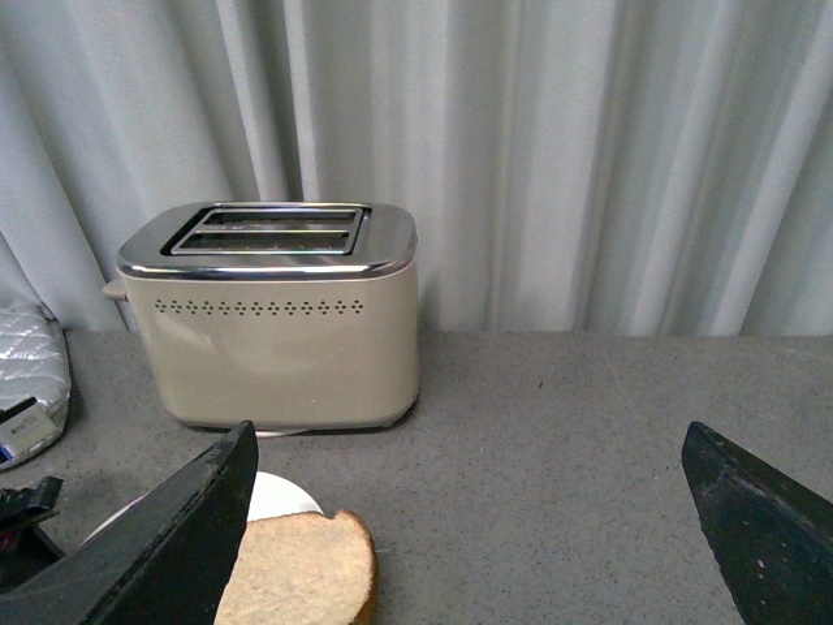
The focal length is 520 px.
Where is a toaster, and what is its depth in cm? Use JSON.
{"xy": [273, 306], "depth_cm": 41.2}
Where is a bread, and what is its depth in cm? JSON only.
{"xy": [305, 569], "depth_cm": 34.5}
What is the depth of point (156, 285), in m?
0.407
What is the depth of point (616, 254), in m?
0.640
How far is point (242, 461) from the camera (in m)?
0.091
